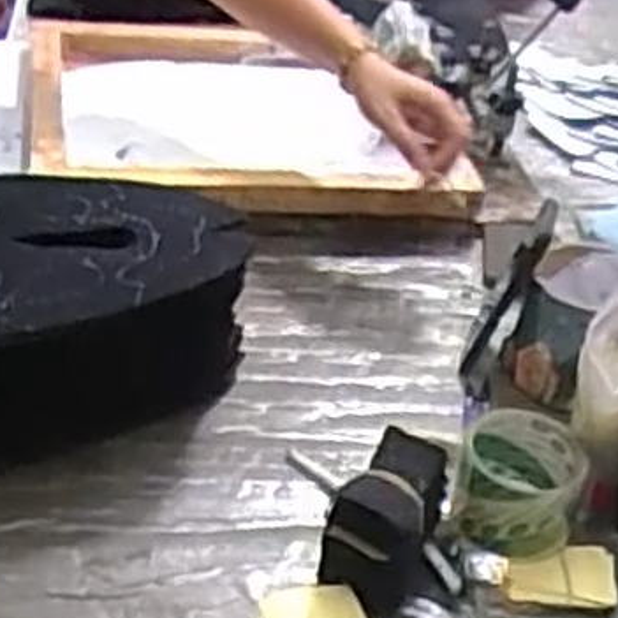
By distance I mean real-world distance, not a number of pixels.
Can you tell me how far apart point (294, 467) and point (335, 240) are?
306 mm

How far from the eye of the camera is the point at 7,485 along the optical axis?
845mm

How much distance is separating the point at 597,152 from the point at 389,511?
28.15 inches

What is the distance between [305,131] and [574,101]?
0.360m

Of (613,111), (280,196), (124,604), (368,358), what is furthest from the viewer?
(613,111)

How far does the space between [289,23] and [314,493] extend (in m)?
0.452

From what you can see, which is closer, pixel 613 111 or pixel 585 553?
pixel 585 553

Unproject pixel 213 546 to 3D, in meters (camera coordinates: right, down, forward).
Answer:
(-0.063, 0.158, 0.829)

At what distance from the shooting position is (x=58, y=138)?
112.3cm

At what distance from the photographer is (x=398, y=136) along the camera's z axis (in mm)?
1039

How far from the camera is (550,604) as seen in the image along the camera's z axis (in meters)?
0.807

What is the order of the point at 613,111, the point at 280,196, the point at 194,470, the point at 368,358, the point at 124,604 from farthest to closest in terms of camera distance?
the point at 613,111, the point at 280,196, the point at 368,358, the point at 194,470, the point at 124,604

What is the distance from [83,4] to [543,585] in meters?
0.901

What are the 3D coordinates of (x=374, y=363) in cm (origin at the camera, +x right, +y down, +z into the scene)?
(5.4, 4.5, 101.1)

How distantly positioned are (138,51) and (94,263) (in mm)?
570

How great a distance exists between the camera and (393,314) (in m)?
1.070

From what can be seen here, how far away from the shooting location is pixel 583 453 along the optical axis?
83.1cm

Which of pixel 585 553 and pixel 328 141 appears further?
pixel 328 141

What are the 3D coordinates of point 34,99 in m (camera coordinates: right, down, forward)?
(-0.256, -0.196, 1.161)

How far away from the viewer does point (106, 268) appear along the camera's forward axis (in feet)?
2.765

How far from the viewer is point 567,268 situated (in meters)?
1.000

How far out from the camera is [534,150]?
133.3 cm

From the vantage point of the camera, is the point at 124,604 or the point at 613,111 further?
the point at 613,111
